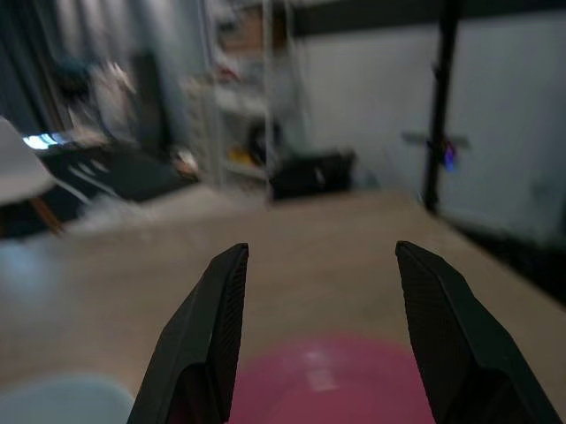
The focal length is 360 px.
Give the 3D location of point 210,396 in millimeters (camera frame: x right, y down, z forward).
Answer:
(-15, 37, 69)

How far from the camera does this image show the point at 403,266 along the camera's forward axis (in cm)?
10.1

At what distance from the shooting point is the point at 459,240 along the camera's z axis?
526mm

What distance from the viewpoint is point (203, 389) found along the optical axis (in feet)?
0.22

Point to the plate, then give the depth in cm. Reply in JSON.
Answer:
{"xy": [332, 379], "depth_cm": 31.2}

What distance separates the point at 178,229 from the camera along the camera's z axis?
2.009 ft

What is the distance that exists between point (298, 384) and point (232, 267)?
0.26 m

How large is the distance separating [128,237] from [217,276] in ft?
1.86

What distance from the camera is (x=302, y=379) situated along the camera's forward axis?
1.013ft

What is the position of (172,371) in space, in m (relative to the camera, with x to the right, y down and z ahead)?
(-0.020, 0.029, 0.063)

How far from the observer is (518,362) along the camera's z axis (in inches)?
2.55

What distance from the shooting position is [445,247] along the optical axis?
50.8 centimetres

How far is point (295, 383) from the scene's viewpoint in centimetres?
30.4

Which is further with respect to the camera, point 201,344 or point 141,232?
point 141,232

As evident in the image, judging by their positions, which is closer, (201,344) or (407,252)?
(201,344)

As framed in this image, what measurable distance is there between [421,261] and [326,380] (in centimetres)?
25.9
